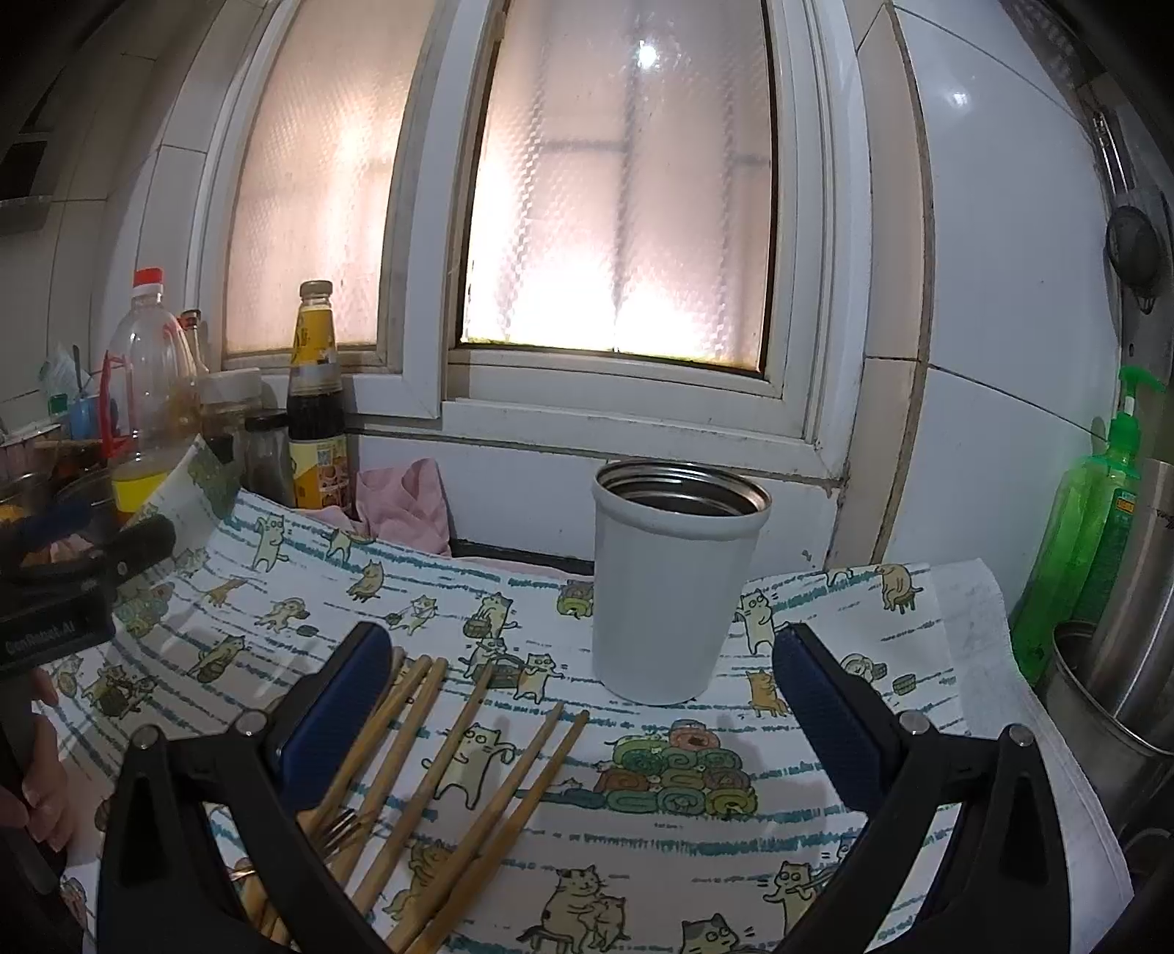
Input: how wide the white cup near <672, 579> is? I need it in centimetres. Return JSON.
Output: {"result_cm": 7.4}
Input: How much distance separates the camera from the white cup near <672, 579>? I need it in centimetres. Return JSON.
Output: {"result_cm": 19.5}
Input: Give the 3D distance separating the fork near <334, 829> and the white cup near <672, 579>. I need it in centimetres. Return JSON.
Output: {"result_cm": 18.9}
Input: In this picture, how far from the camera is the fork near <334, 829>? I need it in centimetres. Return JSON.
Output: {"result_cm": 12.7}
